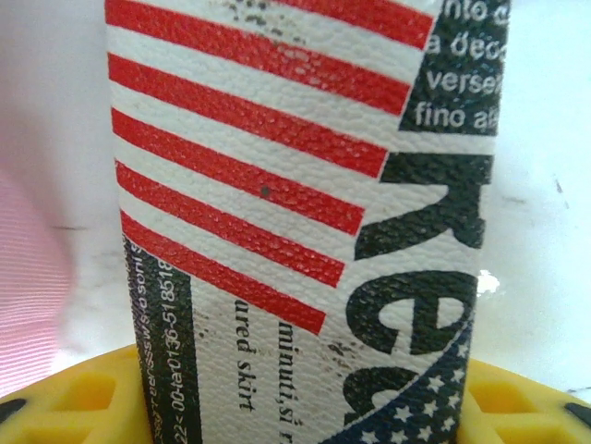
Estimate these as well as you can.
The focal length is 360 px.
The depth of the school supplies located at (295,213) is 5 cm.
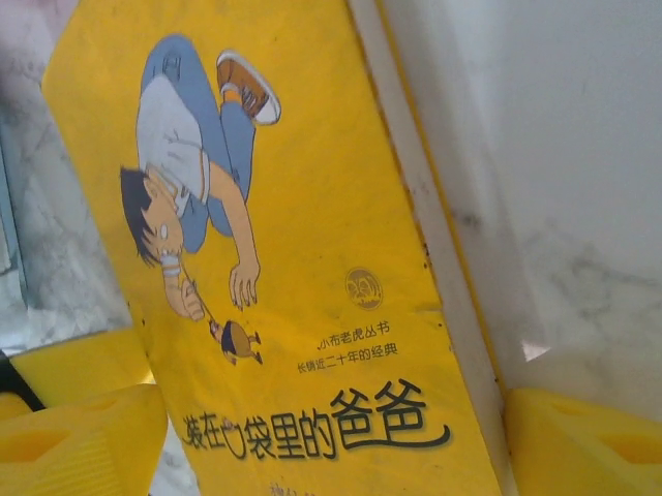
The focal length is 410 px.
The depth of the spot at (74,180) is 19 cm.
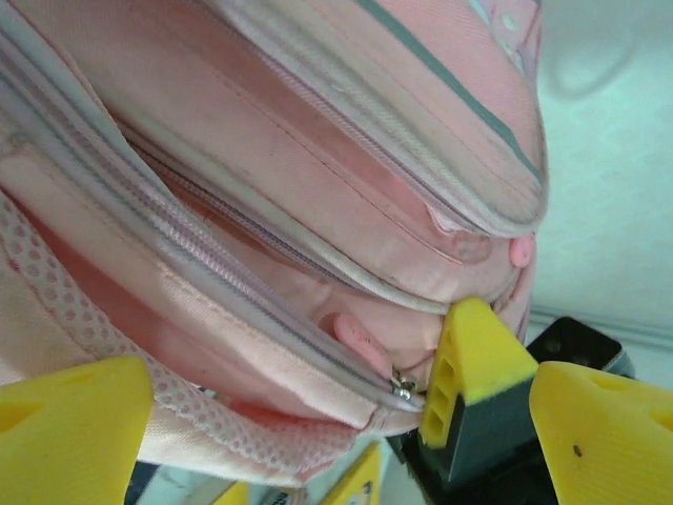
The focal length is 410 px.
The depth of the spot at (572,167) is 51 cm.
